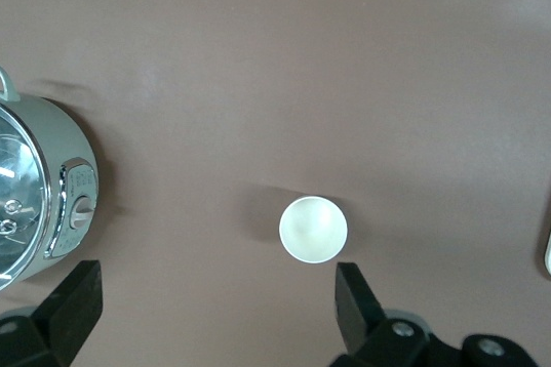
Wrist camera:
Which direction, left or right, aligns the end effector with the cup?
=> right
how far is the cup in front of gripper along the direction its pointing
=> Around 0.307 metres to go.
